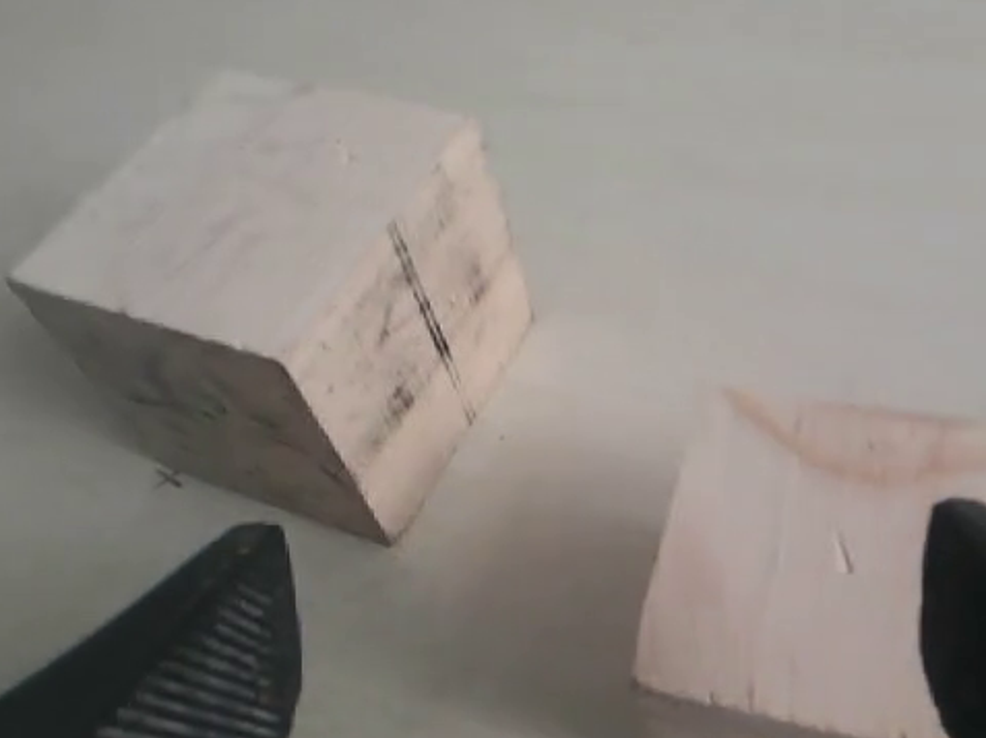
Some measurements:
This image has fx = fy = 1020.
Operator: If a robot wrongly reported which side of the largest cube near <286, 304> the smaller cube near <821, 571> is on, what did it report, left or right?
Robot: left
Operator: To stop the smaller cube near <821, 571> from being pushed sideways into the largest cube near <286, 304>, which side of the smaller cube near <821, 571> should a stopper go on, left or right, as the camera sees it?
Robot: left
